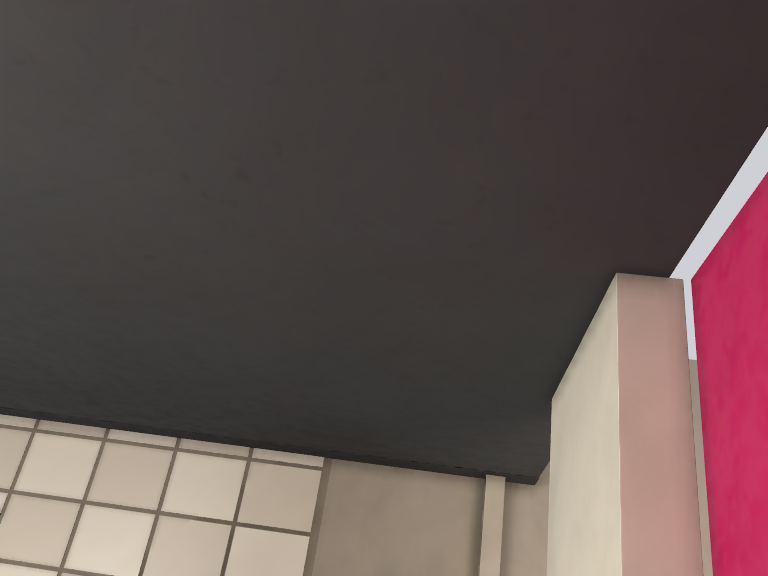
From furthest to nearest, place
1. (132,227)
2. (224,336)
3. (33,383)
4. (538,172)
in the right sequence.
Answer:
1. (33,383)
2. (224,336)
3. (132,227)
4. (538,172)

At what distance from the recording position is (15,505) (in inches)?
89.50

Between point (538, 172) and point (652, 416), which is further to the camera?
point (652, 416)

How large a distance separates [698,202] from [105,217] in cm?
89.5

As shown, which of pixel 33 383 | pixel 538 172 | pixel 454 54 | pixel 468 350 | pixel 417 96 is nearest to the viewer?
pixel 454 54

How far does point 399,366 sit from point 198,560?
1105 millimetres

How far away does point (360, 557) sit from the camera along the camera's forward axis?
2.167 m

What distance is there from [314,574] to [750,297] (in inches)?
66.74

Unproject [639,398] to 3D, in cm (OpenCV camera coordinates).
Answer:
(35.6, 15.4, 97.9)

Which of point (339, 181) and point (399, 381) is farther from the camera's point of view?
point (399, 381)

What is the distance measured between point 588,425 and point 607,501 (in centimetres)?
19.4

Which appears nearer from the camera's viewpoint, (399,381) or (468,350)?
(468,350)

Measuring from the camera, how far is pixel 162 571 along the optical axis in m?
2.161

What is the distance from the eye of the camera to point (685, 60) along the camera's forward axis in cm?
71.0

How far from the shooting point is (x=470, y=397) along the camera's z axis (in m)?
1.645

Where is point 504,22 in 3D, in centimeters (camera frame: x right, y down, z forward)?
(12.0, -26.5, 70.1)

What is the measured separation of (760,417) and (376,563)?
5.263 ft

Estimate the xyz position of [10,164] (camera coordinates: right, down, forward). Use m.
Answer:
(-0.559, -0.185, 1.052)

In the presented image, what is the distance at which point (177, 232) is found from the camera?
116.0 cm

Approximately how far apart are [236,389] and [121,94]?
1087 mm

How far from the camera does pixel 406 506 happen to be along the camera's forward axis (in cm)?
223.5

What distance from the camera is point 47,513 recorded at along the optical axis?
2.257m

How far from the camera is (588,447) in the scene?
1140mm
